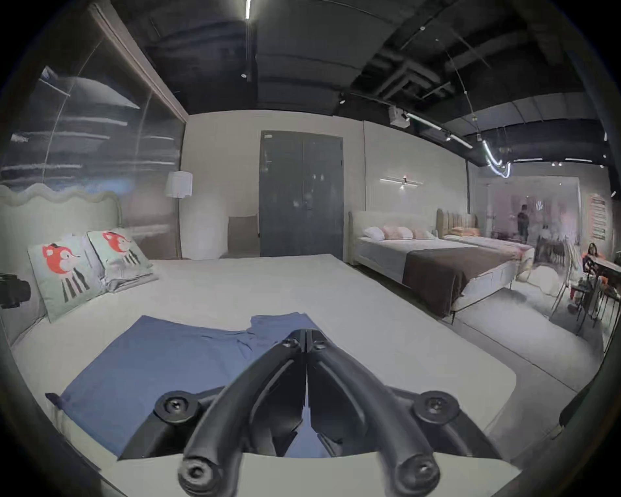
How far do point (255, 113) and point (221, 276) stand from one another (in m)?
2.989

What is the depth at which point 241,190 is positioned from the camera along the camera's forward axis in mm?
2741

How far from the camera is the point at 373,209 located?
3.300 meters

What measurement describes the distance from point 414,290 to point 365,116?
333.8 centimetres

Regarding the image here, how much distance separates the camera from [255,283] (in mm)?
856

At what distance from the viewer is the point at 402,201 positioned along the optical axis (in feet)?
11.192

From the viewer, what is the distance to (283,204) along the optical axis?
2951 mm

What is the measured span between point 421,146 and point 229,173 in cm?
406.2

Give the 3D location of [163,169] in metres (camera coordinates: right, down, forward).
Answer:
(-2.065, -1.114, 1.926)

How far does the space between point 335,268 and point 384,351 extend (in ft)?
2.510

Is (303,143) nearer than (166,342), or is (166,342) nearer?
(166,342)

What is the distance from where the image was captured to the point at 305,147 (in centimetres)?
286.0

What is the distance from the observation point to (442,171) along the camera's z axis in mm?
3573

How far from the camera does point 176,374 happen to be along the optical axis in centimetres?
26.4

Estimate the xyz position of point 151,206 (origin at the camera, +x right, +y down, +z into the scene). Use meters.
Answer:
(-1.994, -0.536, 1.742)

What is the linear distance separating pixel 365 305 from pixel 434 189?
4256mm

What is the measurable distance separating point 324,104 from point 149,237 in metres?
3.238

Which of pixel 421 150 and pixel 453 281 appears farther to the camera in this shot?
pixel 421 150

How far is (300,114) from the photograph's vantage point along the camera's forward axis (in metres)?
2.725

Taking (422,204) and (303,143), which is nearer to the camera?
(303,143)

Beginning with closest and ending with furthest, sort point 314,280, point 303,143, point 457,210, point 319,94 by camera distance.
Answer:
point 314,280 → point 319,94 → point 303,143 → point 457,210

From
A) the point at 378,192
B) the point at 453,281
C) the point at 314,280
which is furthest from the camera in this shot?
the point at 378,192

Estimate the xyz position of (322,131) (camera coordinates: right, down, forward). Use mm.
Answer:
(209, -2070, 2869)
